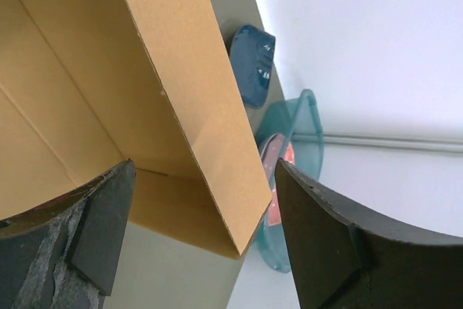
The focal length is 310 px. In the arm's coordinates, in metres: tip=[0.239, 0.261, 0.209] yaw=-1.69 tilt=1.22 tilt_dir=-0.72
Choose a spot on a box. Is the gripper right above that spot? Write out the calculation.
Box: pixel (96, 65)
Where the gripper would land: (10, 147)
Error right in the image ≈ 0.035 m
Error up in the image ≈ 0.068 m
Image right, in the arm's axes = (cos(yaw), sin(yaw)) = (cos(-1.69), sin(-1.69)) = (-0.119, -0.993)
Image up, in the arm's axes = (-sin(yaw), cos(yaw)) = (0.993, -0.119)
Move = error right × image right + error up × image up = 0.035 × (-0.119, -0.993) + 0.068 × (0.993, -0.119) = (0.063, -0.043) m
Target = tip + move = (0.239, 0.261) + (0.063, -0.043) = (0.302, 0.218) m
Length of the move = √(0.063² + (-0.043)²) = 0.076 m
Lined up (within 0.02 m)? 0.076 ≥ 0.02, so no
